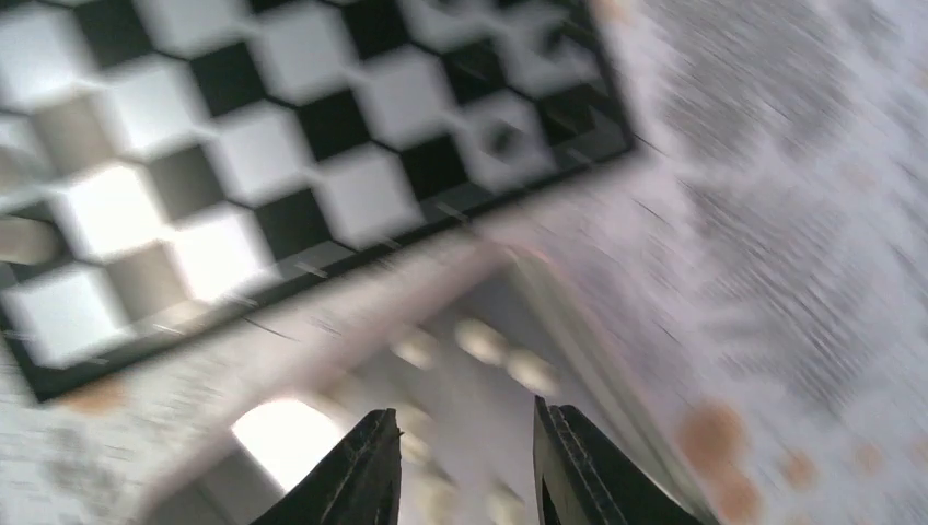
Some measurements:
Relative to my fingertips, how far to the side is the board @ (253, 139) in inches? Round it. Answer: 4 inches to the left to line up with the board @ (253, 139).
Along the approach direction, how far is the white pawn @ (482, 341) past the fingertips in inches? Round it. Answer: 4 inches.
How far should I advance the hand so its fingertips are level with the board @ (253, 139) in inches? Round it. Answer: About 5 inches along the axis.
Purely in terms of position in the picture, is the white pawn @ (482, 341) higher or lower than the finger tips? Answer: The white pawn @ (482, 341) is higher in the picture.
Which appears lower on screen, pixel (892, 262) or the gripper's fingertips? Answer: The gripper's fingertips are lower in the frame.
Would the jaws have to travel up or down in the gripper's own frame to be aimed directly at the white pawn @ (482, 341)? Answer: For pointing at the white pawn @ (482, 341), the required vertical shift in the end effector's frame is down.
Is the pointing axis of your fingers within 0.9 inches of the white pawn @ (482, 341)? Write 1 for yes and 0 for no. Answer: 0
